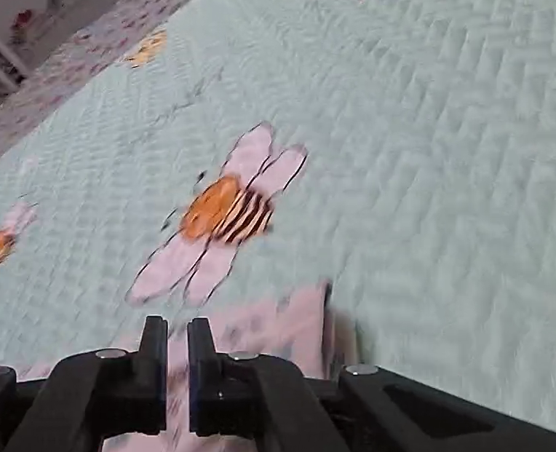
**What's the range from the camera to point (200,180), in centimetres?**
Around 38.9 cm.

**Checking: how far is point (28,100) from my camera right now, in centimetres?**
Around 120.6 cm.

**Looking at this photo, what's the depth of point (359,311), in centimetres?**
Around 22.4 cm.

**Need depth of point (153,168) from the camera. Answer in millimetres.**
Around 455 mm.

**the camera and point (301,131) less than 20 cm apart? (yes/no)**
No.

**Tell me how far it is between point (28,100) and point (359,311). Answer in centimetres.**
Around 122.3 cm.

